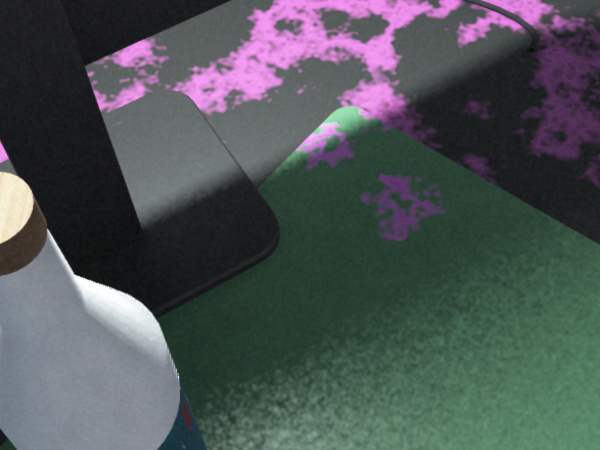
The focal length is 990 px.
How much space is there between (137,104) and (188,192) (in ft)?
0.301

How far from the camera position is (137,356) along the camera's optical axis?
399 mm

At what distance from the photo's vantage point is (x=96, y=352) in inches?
14.96

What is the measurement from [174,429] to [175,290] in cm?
20.5

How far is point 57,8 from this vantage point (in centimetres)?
48.8

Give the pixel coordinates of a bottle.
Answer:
(75, 363)

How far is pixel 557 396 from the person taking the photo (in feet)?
1.946

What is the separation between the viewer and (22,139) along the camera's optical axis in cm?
54.0

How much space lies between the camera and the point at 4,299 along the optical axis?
0.341 m

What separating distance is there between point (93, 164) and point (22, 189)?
10.29 inches

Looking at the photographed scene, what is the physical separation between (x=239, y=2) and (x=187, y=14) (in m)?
0.233

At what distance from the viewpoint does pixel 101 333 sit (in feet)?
1.251

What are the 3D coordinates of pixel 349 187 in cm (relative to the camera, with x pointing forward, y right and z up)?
(68.8, 3.4, 2.6)

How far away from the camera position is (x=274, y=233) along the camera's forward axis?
0.659 meters

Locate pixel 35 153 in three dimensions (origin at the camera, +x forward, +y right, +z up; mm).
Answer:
(553, -147, 39)
